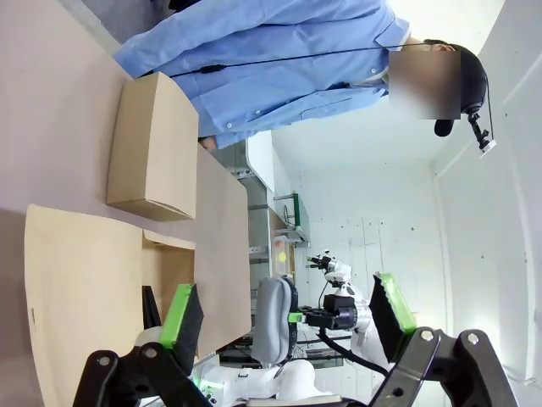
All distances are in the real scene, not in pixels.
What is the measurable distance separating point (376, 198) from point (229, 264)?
9.602 ft

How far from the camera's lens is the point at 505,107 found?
1.89 metres

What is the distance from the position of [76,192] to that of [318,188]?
3.45 m

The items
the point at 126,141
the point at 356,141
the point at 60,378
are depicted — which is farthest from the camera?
the point at 356,141

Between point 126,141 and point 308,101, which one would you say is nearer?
point 126,141

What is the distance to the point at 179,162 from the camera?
1.823 ft

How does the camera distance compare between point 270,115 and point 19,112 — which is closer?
point 19,112

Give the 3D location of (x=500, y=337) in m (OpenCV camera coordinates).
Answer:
(2.047, 1.159, 2.017)

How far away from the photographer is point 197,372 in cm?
94.5

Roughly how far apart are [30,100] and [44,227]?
19.4 centimetres

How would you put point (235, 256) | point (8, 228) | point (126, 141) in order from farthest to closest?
1. point (235, 256)
2. point (126, 141)
3. point (8, 228)

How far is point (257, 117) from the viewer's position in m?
0.83

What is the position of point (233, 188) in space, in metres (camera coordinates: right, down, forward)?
(-0.140, -0.072, 1.133)

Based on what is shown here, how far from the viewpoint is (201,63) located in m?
0.68

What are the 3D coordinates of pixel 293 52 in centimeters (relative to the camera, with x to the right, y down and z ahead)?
(5.3, -36.7, 66.5)

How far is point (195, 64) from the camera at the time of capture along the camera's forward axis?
679 millimetres

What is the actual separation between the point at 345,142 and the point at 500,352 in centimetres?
269.3

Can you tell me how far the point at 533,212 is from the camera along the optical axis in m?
1.68

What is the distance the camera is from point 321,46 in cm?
65.5

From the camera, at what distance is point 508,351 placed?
72.82 inches

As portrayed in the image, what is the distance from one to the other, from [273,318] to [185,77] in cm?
62.2

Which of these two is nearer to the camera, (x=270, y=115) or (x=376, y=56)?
(x=376, y=56)

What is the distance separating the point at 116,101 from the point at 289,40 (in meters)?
0.41
